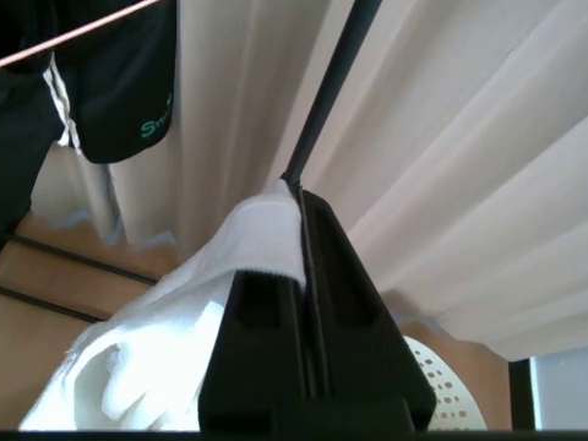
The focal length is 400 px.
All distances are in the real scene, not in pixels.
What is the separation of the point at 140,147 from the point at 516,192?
67.9cm

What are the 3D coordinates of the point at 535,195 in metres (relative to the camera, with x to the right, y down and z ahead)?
(0.420, -0.043, 0.729)

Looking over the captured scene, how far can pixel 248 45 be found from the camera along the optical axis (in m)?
0.675

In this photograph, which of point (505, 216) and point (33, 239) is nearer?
point (505, 216)

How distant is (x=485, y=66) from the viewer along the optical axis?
1.810 ft

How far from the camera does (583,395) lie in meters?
1.148

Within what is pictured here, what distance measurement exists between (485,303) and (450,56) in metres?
0.821

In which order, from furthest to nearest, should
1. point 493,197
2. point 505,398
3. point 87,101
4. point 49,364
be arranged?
1. point 505,398
2. point 49,364
3. point 493,197
4. point 87,101

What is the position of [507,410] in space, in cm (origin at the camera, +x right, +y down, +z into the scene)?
(69.8, 62.6, 135.9)

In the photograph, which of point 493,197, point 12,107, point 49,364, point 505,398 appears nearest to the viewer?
point 12,107

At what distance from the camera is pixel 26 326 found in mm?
1094

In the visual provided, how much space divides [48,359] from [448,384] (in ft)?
3.561

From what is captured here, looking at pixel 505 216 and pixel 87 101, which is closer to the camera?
pixel 87 101

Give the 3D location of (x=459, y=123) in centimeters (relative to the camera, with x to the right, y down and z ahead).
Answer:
(25.4, -14.9, 63.8)

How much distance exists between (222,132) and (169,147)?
12.5 cm

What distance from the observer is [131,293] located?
3.998 feet

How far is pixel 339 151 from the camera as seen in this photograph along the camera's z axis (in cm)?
83.1

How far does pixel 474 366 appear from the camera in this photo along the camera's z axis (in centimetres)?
141.0

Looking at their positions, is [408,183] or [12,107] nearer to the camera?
[12,107]

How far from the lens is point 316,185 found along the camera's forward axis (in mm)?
950

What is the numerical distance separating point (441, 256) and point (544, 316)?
399 mm

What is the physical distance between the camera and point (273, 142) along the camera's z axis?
2.479ft

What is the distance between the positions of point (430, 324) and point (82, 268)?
46.26 inches
